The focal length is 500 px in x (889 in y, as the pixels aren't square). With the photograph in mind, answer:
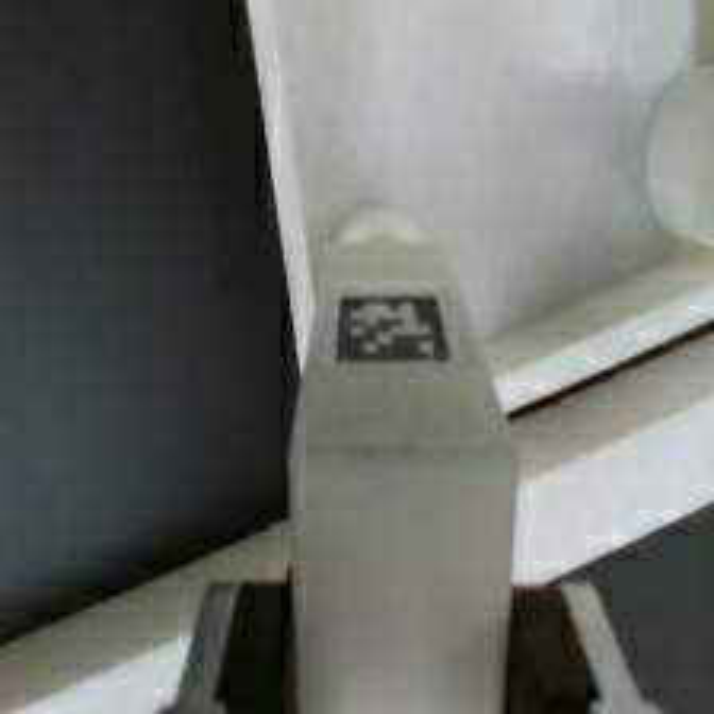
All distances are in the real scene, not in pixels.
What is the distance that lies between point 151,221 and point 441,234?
0.093m

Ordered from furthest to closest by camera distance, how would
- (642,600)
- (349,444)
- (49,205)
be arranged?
1. (642,600)
2. (49,205)
3. (349,444)

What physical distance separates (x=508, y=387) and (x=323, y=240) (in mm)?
65

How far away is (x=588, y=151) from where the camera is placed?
0.171 metres

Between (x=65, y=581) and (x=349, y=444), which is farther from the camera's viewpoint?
(x=65, y=581)

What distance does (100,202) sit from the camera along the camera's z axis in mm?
155

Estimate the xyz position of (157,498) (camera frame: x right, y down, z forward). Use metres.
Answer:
(-0.068, 0.028, 0.168)

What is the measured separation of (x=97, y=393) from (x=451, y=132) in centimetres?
12.3

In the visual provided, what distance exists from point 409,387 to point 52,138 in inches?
5.24

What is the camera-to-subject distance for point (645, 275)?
17.8 cm

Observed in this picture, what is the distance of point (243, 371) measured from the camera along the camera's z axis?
167mm

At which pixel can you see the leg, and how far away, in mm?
(400,415), 68 mm

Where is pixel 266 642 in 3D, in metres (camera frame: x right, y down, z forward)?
(-0.014, 0.024, 0.075)

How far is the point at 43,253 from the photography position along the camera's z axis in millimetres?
155

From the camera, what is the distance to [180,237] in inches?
6.27

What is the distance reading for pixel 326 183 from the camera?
0.161m

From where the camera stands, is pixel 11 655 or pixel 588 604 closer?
pixel 588 604

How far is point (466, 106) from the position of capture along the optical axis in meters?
0.164
